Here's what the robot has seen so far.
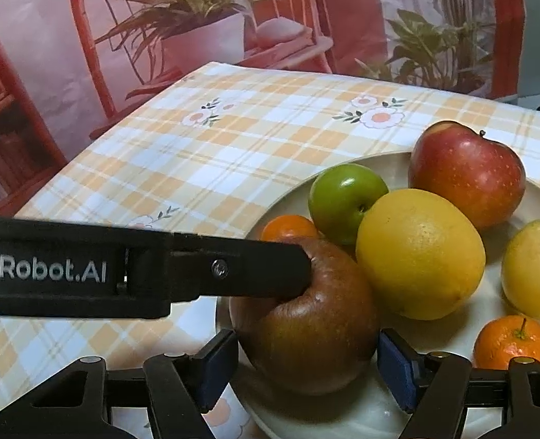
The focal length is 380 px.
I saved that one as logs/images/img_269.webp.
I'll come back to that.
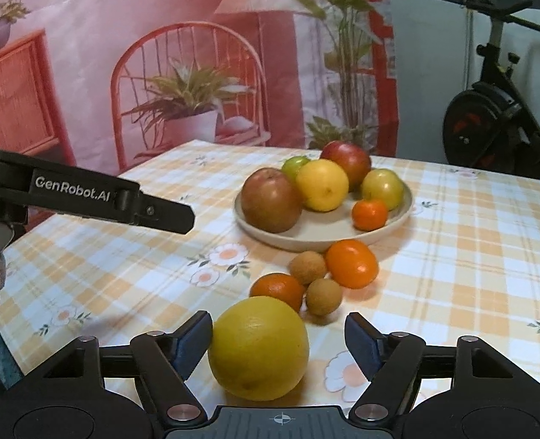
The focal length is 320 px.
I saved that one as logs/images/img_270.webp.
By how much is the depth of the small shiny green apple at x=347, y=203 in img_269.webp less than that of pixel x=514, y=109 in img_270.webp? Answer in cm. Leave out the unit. 69.8
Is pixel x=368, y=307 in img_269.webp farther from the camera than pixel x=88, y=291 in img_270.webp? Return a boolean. False
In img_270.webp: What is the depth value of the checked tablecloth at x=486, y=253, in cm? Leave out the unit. 25.0
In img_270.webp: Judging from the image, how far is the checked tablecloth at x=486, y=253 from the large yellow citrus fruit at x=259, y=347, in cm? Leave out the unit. 24.2
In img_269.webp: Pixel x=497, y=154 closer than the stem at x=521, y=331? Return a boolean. False
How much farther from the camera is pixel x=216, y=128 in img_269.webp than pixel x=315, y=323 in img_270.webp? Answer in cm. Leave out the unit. 17.9
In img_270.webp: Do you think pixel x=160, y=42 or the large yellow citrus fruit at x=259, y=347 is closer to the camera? large yellow citrus fruit at x=259, y=347
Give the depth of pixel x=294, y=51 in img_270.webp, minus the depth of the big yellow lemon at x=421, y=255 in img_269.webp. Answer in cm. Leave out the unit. 67.4
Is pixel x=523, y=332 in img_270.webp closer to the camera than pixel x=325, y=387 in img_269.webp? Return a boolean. False
